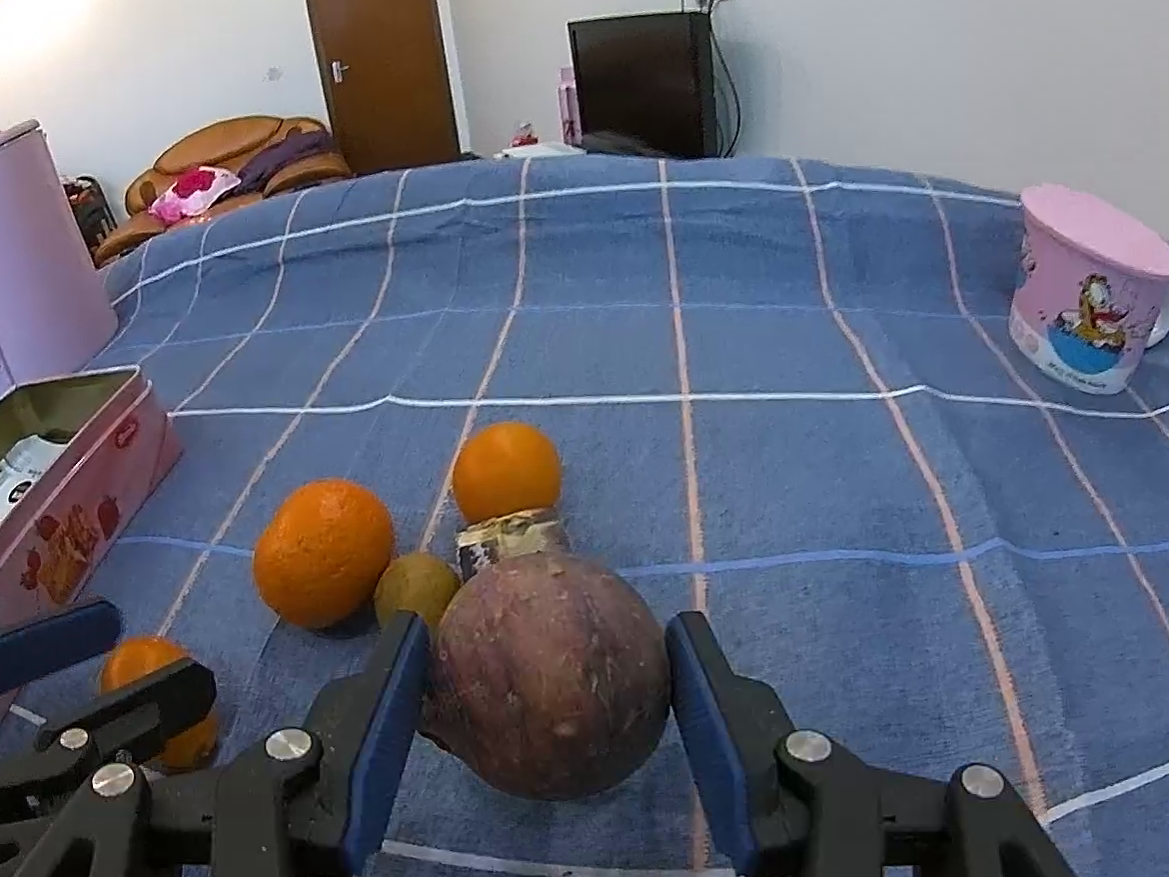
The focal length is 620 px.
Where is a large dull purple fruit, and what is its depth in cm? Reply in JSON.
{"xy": [549, 660], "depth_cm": 9.8}
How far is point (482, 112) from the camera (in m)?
3.48
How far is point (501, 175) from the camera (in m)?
0.37
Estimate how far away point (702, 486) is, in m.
0.21
